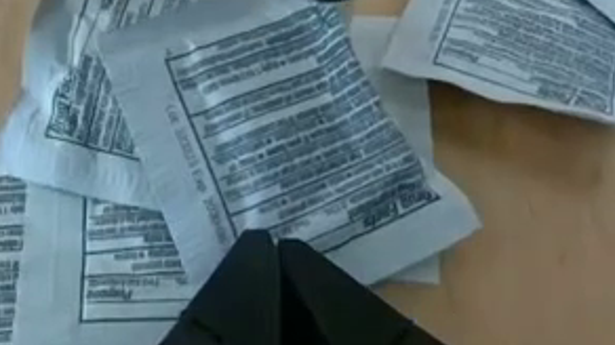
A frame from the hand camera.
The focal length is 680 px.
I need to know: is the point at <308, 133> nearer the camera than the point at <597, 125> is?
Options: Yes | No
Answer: Yes
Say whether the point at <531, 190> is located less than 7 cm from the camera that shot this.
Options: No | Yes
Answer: No
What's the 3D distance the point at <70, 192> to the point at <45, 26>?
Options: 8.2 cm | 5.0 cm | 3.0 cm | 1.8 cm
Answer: 3.0 cm
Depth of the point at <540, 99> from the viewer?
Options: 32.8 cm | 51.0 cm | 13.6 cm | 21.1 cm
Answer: 13.6 cm
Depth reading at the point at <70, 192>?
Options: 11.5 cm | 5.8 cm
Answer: 11.5 cm
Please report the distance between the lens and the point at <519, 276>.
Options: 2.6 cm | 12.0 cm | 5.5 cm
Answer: 12.0 cm
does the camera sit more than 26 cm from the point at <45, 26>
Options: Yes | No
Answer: No
